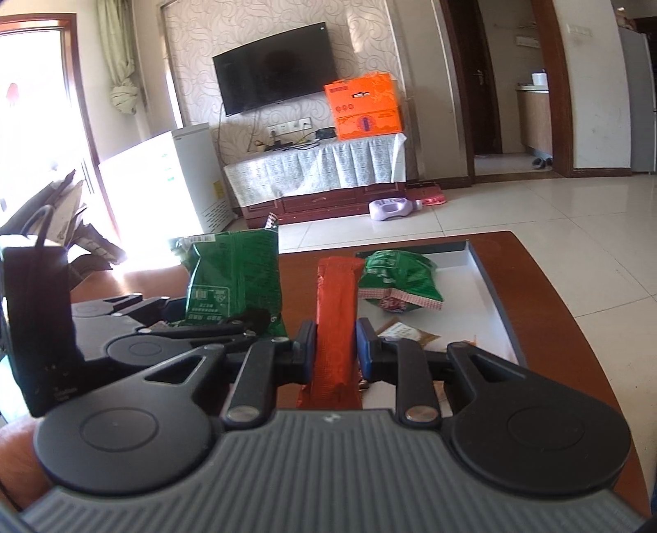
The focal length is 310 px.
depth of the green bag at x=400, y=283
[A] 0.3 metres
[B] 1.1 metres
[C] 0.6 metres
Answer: A
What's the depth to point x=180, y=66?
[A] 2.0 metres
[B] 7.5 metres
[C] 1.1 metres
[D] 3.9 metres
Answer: A
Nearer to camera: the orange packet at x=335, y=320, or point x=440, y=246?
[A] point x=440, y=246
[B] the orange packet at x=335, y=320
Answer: B
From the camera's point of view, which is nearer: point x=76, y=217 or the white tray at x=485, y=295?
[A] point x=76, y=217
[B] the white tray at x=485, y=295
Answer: B
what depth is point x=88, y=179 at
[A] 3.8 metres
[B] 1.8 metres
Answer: B
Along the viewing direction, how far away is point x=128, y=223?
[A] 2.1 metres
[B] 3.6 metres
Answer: A
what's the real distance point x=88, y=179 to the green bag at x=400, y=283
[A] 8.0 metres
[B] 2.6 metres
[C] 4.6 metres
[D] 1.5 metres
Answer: B
